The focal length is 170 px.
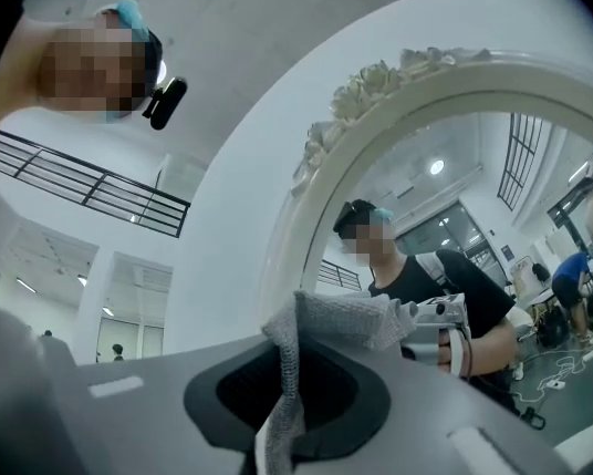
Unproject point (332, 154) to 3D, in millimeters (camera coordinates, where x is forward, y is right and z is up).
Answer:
(186, 42, 98)

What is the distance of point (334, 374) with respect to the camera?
61 millimetres

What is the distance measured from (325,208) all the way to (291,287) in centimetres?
10.3

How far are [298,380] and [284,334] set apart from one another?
0.035 meters

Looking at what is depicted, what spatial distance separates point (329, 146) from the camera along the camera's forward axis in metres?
0.187

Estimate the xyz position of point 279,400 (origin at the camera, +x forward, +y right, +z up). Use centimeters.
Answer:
(7.8, -1.1, -10.3)

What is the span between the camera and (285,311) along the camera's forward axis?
90 millimetres

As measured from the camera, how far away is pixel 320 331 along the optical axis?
0.093 metres

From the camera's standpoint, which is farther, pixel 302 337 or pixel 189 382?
pixel 302 337

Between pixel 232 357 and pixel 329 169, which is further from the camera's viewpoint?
pixel 329 169

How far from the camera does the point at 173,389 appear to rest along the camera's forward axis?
0.035 meters

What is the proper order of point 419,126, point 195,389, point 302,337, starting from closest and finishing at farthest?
point 195,389, point 302,337, point 419,126

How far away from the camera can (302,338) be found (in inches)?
3.48

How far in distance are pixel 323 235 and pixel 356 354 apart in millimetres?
154

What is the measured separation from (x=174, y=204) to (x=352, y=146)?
10.205ft

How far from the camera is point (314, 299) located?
0.317 ft

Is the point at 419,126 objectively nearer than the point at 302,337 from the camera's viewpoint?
No

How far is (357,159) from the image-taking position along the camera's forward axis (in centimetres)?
19.6

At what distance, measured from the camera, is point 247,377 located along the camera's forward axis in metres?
0.058

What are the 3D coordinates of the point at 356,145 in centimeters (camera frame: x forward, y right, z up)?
(18.5, 7.3, 11.2)

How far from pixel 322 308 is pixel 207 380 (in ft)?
0.233

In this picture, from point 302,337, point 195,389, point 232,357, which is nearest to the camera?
point 195,389

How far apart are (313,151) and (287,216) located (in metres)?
0.088
